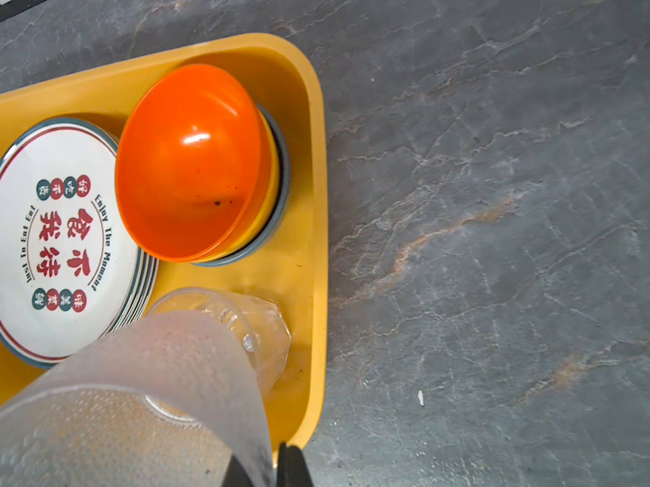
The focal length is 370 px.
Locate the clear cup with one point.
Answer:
(265, 329)

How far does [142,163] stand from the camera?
235mm

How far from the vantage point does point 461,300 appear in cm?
26.0

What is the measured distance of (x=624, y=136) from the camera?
252 mm

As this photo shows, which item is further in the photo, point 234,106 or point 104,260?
point 104,260

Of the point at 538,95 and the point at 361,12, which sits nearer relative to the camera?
the point at 538,95

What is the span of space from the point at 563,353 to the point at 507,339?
2.9 centimetres

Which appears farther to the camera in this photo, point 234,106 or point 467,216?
point 467,216

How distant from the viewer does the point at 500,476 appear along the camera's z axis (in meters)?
0.25

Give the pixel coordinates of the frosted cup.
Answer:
(115, 442)

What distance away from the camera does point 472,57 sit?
0.27 meters

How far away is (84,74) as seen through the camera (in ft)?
0.82

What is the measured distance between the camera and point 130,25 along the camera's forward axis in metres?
0.33

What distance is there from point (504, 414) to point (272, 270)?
176 mm

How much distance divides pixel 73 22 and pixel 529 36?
408 mm

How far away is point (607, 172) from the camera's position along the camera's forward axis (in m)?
0.25

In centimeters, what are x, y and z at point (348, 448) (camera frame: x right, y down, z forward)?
(1.4, 13.9, 26.6)

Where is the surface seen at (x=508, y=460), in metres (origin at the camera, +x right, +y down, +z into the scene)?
(0.111, 0.128, 0.248)

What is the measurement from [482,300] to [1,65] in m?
0.53
